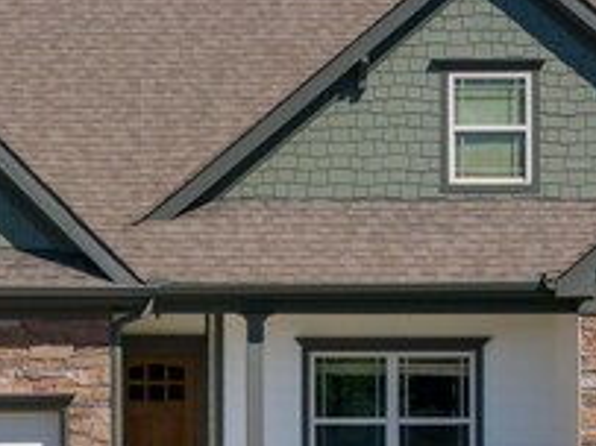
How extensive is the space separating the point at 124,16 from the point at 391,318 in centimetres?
574

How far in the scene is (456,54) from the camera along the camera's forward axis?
22.2 m

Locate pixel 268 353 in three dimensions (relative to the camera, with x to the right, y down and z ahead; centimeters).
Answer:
(-34, 149, 2164)

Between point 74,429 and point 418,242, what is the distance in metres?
5.14

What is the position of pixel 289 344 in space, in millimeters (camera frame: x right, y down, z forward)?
(-104, 1398, 21722)

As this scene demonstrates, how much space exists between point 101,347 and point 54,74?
20.2 ft

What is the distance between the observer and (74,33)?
24.2 meters

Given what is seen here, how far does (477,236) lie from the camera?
21.7 metres

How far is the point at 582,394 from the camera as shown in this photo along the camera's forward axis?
2074cm

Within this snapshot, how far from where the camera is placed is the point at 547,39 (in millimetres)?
22283

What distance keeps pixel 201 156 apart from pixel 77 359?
4.89 meters

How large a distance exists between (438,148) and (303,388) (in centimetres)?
322

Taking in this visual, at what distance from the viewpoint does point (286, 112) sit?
2186cm

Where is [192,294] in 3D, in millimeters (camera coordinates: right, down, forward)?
(-1161, 790, 20719)

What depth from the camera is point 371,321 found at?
859 inches

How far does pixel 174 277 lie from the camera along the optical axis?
20.9 m

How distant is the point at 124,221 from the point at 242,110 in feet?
8.05

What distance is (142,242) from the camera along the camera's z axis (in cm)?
2141
